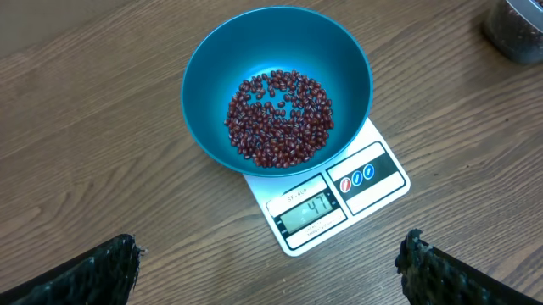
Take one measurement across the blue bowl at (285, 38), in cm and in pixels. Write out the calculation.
True span: about 16.5 cm
Edge pixels: (181, 91), (372, 91)
Span in pixels = 372 - 181 = 191 px
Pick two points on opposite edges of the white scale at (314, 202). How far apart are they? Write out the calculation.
True span: about 15.1 cm
Edge pixels: (266, 218), (391, 152)
Span in pixels = sqrt((391 - 266)^2 + (218 - 152)^2) = 141 px
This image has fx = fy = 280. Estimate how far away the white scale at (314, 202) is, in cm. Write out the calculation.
Distance from the camera = focal length * true span / span in pixels = 280 * 15.1 / 141 = 30.0 cm
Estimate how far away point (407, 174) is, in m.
0.306
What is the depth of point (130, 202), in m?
0.325
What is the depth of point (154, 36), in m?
0.401
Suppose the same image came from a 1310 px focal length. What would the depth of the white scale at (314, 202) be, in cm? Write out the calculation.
Distance from the camera = focal length * true span / span in pixels = 1310 * 15.1 / 141 = 140.3 cm
